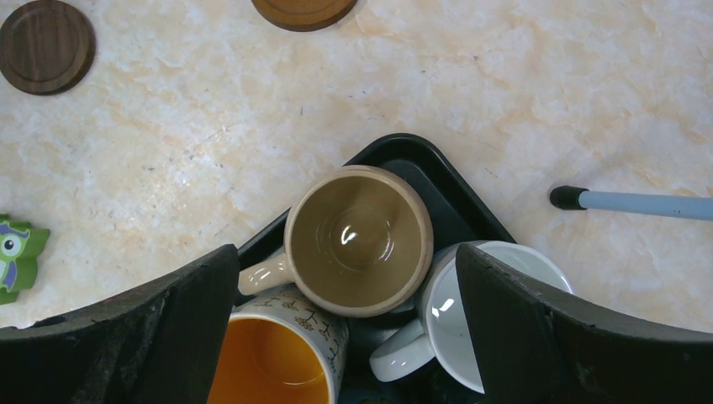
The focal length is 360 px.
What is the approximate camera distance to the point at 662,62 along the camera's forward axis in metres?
0.306

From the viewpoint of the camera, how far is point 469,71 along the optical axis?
313mm

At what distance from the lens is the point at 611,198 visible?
249mm

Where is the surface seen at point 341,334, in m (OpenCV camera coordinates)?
(-0.011, 0.090, 0.252)

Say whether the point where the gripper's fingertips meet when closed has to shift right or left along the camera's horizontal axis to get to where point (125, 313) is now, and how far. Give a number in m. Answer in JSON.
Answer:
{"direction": "left", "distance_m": 0.046}

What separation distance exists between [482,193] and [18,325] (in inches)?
16.41

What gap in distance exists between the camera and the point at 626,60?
0.307m

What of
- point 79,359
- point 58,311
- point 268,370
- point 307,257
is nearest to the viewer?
point 79,359

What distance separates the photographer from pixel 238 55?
1.065 ft

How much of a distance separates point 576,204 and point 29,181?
466 millimetres

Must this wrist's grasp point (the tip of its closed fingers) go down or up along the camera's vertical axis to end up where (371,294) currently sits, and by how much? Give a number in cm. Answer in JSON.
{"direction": "down", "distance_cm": 3.7}

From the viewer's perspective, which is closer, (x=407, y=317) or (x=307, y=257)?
(x=307, y=257)

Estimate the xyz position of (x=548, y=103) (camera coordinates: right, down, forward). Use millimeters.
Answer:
(163, -86, 307)

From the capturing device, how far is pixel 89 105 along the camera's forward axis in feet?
1.076

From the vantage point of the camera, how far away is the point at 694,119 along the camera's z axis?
300 mm

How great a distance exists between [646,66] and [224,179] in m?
0.374

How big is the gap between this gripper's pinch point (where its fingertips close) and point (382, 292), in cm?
8.9

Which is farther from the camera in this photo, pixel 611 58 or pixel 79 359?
pixel 611 58

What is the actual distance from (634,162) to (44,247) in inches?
20.23

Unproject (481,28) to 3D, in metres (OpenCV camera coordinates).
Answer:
(0.109, -0.154, 0.315)

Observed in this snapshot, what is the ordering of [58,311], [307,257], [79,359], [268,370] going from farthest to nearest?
[58,311] > [268,370] > [307,257] > [79,359]

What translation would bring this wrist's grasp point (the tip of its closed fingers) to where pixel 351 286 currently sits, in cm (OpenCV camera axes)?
(0.0, 3.6, 10.1)

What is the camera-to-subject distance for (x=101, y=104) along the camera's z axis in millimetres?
327

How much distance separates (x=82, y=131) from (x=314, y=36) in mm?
227

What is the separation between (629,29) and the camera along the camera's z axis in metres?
0.309

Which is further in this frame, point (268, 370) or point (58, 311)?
point (58, 311)

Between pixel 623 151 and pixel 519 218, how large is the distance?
105 millimetres
